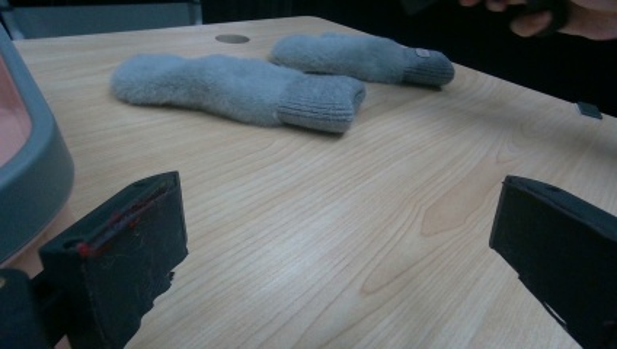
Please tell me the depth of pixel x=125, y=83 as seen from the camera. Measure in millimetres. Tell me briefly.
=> About 271 mm.
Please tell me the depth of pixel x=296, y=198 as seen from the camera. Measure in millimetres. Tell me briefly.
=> About 203 mm.
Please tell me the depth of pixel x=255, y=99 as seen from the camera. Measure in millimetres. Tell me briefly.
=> About 266 mm.
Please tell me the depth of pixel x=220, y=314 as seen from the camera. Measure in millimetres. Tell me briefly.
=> About 136 mm.
